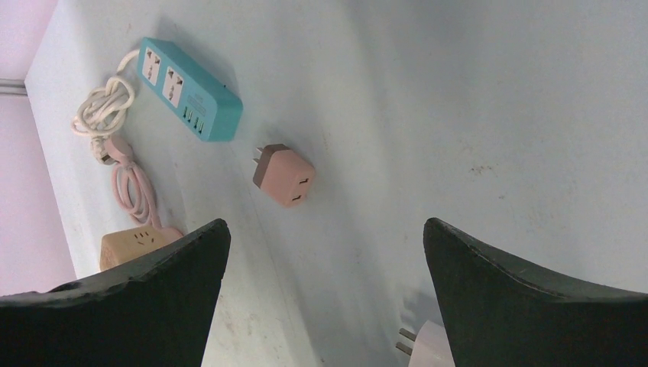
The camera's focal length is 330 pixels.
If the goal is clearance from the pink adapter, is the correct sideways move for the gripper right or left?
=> Right
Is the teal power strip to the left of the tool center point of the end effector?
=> Yes
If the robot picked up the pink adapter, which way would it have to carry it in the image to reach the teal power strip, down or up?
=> Up
